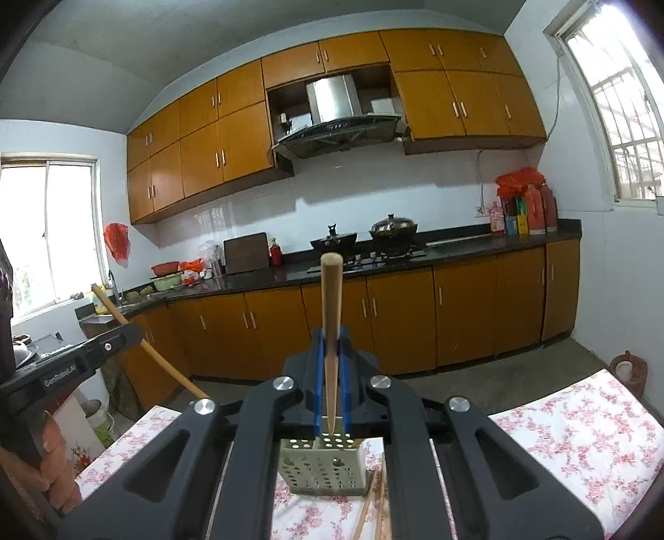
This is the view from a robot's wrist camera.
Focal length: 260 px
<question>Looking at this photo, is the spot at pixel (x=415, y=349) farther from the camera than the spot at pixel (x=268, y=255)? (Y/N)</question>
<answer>N</answer>
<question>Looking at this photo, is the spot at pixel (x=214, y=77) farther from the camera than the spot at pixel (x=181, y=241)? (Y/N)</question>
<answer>N</answer>
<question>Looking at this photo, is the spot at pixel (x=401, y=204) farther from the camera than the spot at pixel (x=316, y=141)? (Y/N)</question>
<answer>Y</answer>
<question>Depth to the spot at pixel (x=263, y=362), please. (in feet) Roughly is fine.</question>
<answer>roughly 5 ft</answer>
